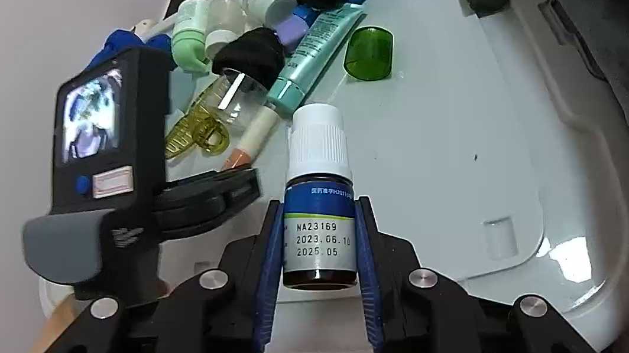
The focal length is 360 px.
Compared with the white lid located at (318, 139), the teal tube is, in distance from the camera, farther.
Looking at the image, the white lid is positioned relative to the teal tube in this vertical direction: down.
